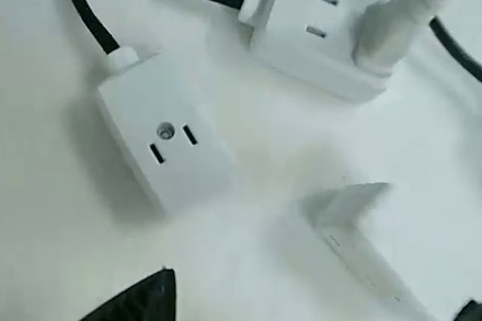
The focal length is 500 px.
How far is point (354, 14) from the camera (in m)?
0.172
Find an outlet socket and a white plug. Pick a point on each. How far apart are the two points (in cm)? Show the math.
Outlet socket: at (165, 145), depth ≈ 15.8 cm
White plug: at (391, 19), depth ≈ 15.4 cm
Difference in the image plane ≈ 7.9 cm
Depth difference = 15.8 - 15.4 = 0.4 cm
Total distance = √(difference in the image plane² + depth difference²) = √(7.9² + 0.4²) = 7.9 cm
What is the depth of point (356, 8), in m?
0.173
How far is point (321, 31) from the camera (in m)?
0.170
